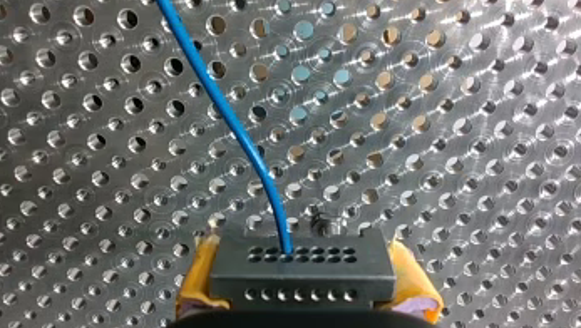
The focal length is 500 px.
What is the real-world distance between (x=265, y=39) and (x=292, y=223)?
0.098 meters

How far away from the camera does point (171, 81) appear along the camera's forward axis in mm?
245

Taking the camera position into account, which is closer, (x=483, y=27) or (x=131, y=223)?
(x=483, y=27)

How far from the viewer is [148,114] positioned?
0.251 m

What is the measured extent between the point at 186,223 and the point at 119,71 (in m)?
0.086

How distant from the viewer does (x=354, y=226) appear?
0.272 metres

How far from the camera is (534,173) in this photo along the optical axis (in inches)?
10.20

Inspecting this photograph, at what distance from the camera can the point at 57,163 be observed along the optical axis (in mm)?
263

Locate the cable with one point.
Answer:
(215, 96)

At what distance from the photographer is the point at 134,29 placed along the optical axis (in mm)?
237

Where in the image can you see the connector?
[302,266]

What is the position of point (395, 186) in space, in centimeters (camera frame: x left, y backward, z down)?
(-5.5, -26.2, 1.2)

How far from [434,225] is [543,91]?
0.084 metres

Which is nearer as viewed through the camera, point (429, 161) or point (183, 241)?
point (429, 161)

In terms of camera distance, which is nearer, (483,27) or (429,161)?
(483,27)

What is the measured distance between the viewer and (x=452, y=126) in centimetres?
25.0

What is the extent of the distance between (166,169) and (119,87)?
1.82 inches

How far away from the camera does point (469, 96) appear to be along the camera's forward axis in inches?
9.59

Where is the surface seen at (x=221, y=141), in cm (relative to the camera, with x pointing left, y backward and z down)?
(3.5, -25.6, -1.1)
